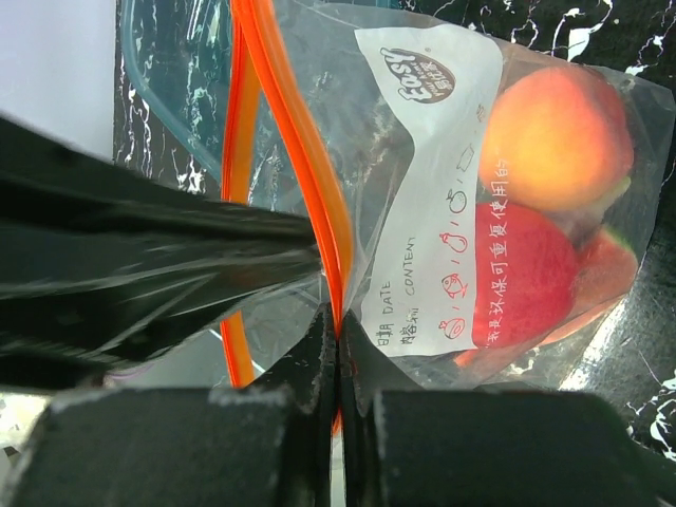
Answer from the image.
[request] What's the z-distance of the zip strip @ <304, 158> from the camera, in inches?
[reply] 4.4 in
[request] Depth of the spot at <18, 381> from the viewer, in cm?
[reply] 13.2 cm
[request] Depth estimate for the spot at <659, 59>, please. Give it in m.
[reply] 0.258 m
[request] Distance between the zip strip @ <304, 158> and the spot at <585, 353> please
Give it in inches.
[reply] 11.5 in
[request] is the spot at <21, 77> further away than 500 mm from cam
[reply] yes
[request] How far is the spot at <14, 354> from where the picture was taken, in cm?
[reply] 12.1 cm
